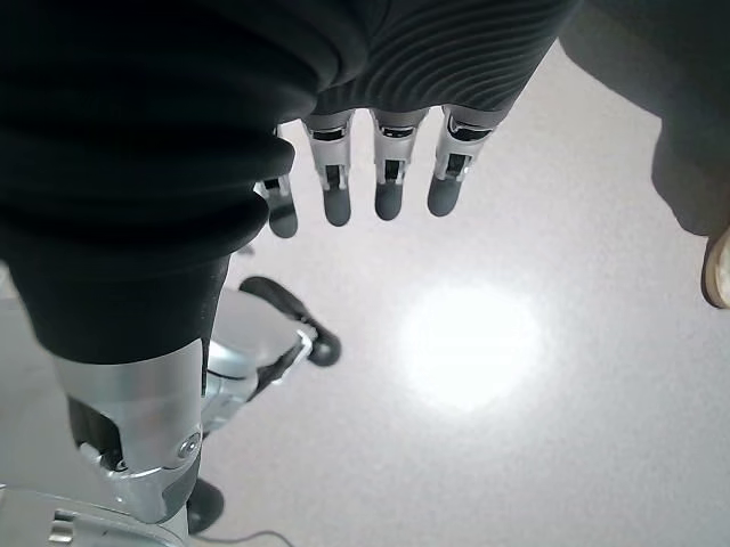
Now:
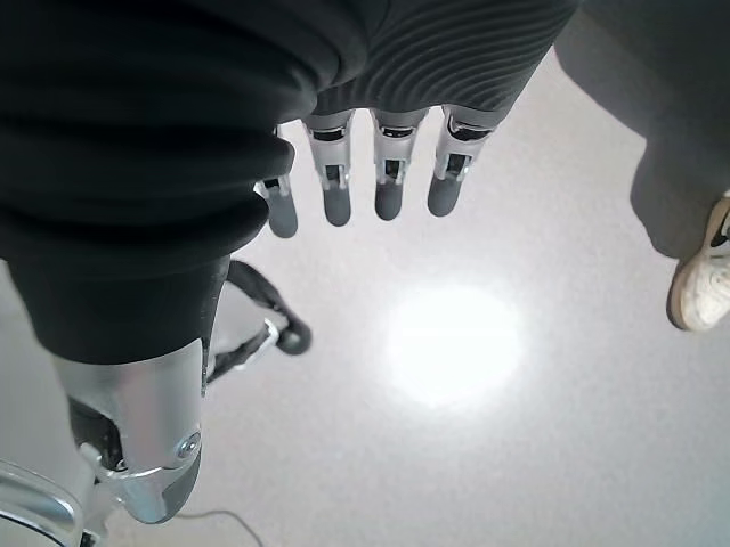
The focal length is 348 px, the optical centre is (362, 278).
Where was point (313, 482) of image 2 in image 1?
[354, 496]
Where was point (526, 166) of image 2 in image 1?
[542, 157]
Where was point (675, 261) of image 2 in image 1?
[705, 239]
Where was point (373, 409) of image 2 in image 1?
[410, 416]
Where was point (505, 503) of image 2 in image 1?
[556, 503]
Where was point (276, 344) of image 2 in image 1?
[309, 356]
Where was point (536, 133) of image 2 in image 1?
[549, 123]
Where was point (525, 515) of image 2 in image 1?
[577, 515]
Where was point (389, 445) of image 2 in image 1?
[429, 452]
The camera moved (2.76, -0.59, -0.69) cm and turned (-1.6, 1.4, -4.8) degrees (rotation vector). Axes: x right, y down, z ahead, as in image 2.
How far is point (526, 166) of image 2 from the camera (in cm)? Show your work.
In image 1: (542, 157)
Lens distortion: small
Without the rotation = (542, 157) rotated by (1.6, -1.4, 4.8) degrees = (543, 163)
Disparity in x = 543 - 526 = 17 px
Pixels from centre = 543 - 362 = 181 px
Depth = (focal length * move right - pixels from centre * move ahead) / disparity = (348 * 2.76 - 181 * (-0.69)) / 17 = (960.48 - (-124.89)) / 17 = 1085.37 / 17 = 63.8 cm
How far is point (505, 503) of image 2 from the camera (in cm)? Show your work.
In image 1: (556, 503)
Lens distortion: small
Without the rotation = (556, 503) rotated by (1.6, -1.4, 4.8) degrees = (523, 501)
Disparity in x = 523 - 505 = 18 px
Pixels from centre = 523 - 362 = 161 px
Depth = (focal length * move right - pixels from centre * move ahead) / disparity = (348 * 2.76 - 161 * (-0.69)) / 18 = (960.48 - (-111.09)) / 18 = 1071.57 / 18 = 59.5 cm
